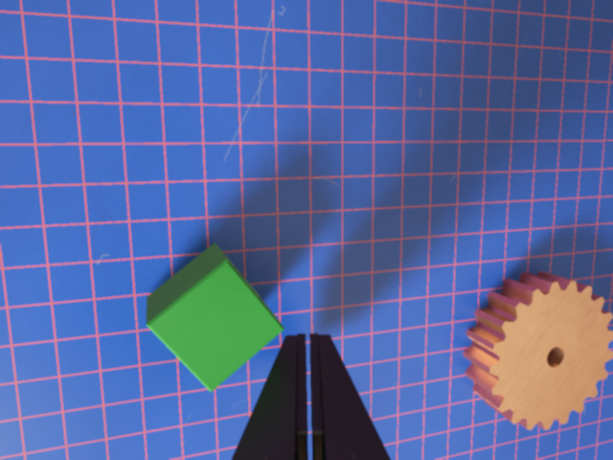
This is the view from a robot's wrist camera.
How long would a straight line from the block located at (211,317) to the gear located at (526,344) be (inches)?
4.0

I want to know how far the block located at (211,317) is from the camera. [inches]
4.3

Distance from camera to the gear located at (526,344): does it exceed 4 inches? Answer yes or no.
Yes

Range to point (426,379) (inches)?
6.2

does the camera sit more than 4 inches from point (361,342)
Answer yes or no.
Yes

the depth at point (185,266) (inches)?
5.0

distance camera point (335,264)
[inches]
5.5

